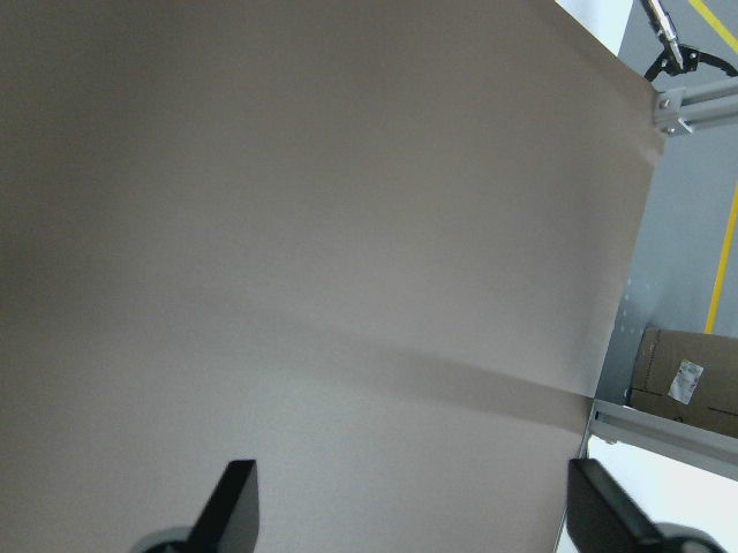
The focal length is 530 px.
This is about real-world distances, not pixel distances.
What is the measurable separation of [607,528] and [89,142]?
1.024 ft

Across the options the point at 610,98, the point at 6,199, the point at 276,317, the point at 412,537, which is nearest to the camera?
the point at 6,199

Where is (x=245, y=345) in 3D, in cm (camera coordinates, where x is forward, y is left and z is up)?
(35.5, 8.3, -4.7)

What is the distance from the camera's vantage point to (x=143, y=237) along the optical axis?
321 millimetres

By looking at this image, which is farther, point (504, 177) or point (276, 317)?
point (504, 177)

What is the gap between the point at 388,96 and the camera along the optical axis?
0.401 meters

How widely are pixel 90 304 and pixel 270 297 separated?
0.108 meters

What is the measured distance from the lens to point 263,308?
360 mm

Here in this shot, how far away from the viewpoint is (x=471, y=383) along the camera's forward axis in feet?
1.489

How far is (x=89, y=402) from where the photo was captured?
311 mm

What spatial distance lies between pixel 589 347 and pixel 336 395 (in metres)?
0.277

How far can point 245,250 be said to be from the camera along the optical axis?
0.352 m

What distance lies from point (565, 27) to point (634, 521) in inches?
19.22

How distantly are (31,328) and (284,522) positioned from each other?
20.8 cm

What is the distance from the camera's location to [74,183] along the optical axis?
0.301 meters

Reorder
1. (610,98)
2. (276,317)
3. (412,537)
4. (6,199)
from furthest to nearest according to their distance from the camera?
(610,98), (412,537), (276,317), (6,199)

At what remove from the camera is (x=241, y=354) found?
0.354 meters

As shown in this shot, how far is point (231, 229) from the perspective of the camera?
1.136ft

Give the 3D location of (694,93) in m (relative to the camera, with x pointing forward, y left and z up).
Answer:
(0.529, -0.323, 0.180)

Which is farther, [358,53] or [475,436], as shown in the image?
[475,436]

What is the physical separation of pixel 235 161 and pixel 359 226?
0.326 feet

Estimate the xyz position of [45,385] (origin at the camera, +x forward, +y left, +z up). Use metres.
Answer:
(0.299, 0.183, -0.062)

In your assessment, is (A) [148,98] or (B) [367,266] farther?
(B) [367,266]
